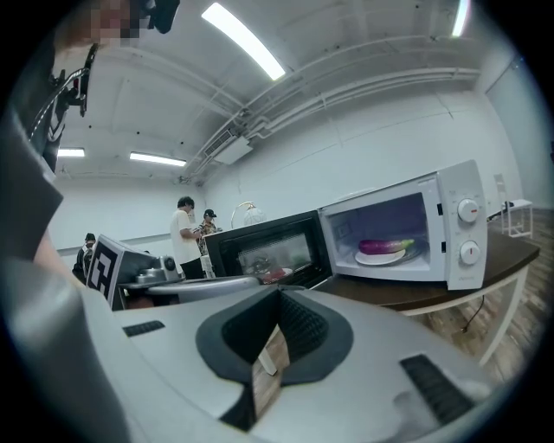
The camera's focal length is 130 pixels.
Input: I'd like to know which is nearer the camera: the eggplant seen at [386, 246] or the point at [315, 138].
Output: The closer one is the eggplant seen at [386, 246].
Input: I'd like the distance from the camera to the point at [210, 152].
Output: Maybe 259.9 cm.
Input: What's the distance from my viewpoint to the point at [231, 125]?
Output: Somewhere near 229.0 cm.
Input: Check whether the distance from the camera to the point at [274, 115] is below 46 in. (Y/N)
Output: N.
